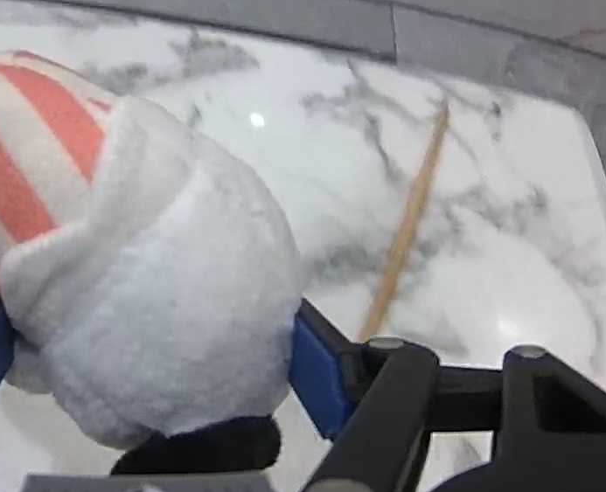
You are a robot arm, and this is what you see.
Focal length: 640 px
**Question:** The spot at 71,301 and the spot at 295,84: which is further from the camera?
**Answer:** The spot at 295,84, I'd say.

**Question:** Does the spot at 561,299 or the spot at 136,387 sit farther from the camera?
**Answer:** It's the spot at 561,299.

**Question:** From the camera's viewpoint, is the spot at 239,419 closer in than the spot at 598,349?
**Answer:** Yes.

